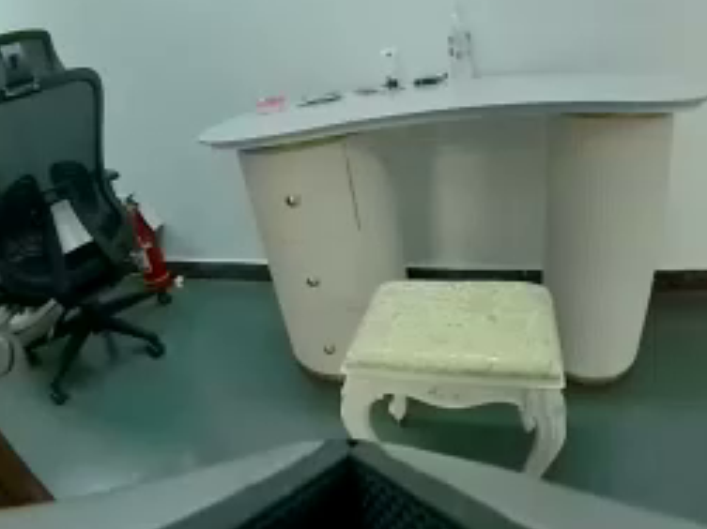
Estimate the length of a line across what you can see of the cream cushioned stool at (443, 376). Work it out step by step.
True span ≈ 34.1 cm
Edges: (344, 374), (564, 380)
Span in pixels = √((564 − 344)² + (380 − 374)²) = 220 px
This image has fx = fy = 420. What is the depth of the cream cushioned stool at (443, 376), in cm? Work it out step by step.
Distance from the camera = focal length × true span ÷ span in pixels = 420 × 34.1 ÷ 220 = 65.1 cm
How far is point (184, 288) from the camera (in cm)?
182.7
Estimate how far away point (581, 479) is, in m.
0.777
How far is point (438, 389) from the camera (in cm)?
64.3
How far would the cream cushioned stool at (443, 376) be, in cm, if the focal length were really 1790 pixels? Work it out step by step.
Distance from the camera = focal length × true span ÷ span in pixels = 1790 × 34.1 ÷ 220 = 277.4 cm
